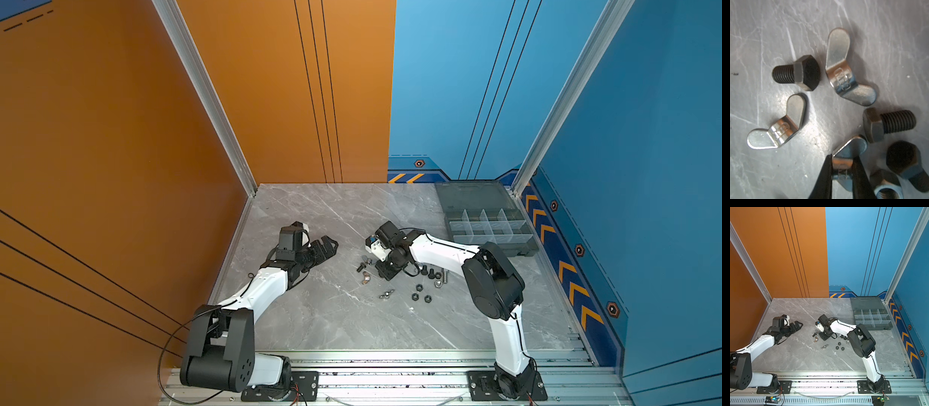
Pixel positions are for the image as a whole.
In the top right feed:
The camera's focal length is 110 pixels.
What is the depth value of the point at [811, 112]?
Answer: about 10.2 cm
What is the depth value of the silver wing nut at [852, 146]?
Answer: about 8.0 cm
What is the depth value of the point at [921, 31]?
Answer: about 7.1 cm
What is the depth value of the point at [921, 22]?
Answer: about 7.0 cm
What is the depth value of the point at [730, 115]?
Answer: about 12.4 cm
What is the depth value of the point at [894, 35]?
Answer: about 7.6 cm
